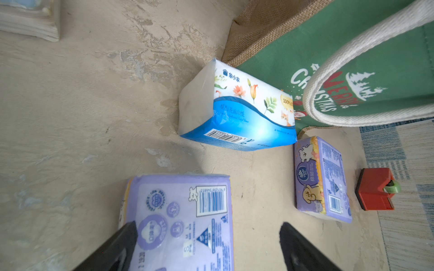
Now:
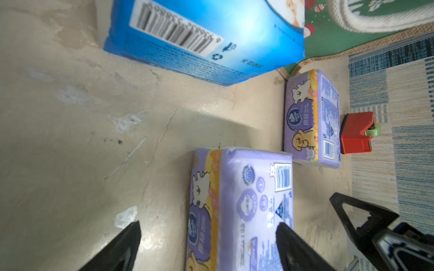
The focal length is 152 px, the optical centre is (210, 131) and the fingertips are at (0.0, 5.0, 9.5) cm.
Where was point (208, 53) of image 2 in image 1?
[238, 142]
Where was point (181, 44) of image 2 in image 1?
[225, 139]
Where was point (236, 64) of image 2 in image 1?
[254, 145]
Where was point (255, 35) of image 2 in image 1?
[264, 135]
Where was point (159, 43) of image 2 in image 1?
[214, 139]
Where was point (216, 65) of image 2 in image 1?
[242, 145]
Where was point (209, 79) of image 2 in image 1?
[236, 149]
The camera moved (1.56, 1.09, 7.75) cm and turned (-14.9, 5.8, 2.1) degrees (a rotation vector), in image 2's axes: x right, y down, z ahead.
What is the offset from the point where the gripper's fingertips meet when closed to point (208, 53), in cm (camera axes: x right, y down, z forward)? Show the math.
In image 1: (238, 142)
Lens distortion: small, but non-square pixels can throw off triangulation
Depth by eye ~ 9.8 cm
Right of the camera ~ -0.1 cm
Down from the camera ~ -4.8 cm
From the fingertips = (right, down, depth) - fingertips = (-0.1, -4.8, 9.8) - (0.0, 5.0, 9.5) = (-0.1, -9.8, 0.3) cm
Would closing now pinch that exact spot? no
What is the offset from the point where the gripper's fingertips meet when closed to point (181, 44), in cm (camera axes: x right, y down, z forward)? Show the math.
In image 1: (225, 139)
Lens distortion: small, but non-square pixels can throw off triangulation
Depth by eye ~ 8.9 cm
Right of the camera ~ -1.6 cm
Down from the camera ~ -4.8 cm
From the fingertips = (right, down, depth) - fingertips = (-1.6, -4.8, 8.9) - (0.0, 5.0, 9.5) = (-1.6, -9.8, -0.6) cm
Would closing now pinch that exact spot? no
